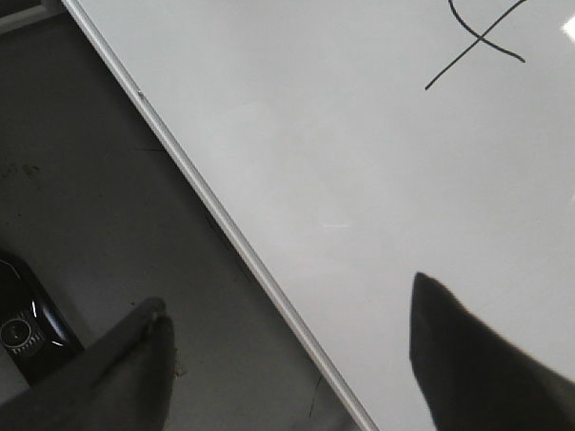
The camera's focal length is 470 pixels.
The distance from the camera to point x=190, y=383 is 109.3 cm.
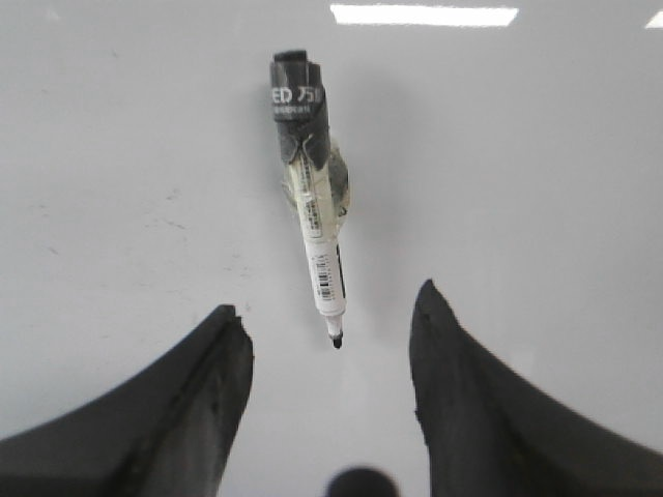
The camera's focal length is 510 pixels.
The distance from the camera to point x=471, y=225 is 24.4 cm.
